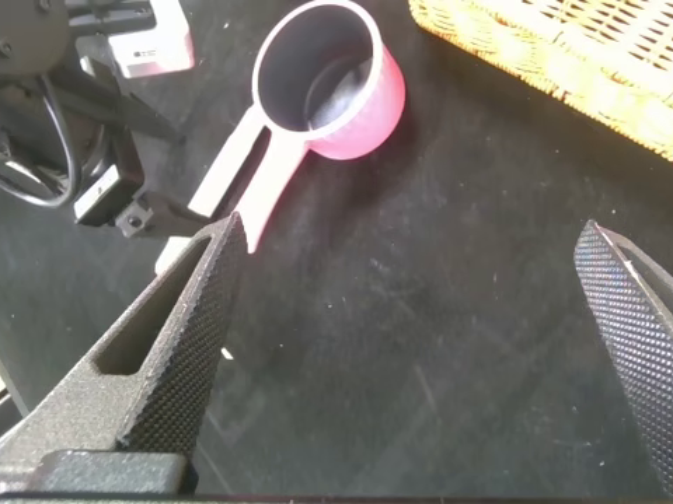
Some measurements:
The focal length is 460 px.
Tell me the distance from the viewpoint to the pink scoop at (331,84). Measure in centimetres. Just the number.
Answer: 33.1
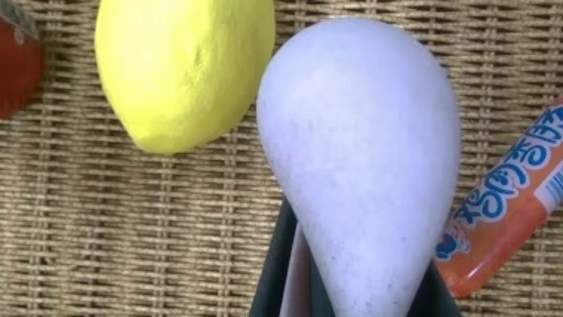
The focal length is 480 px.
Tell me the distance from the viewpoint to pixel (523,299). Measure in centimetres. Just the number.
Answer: 20.4
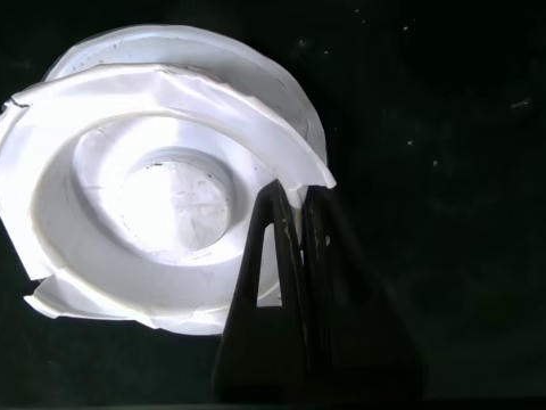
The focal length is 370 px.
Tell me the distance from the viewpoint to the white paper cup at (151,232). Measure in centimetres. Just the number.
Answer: 13.1
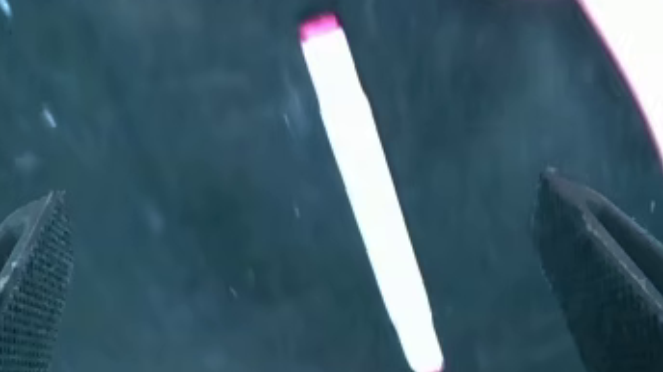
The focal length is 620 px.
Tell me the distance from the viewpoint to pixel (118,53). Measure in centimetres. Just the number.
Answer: 18.9
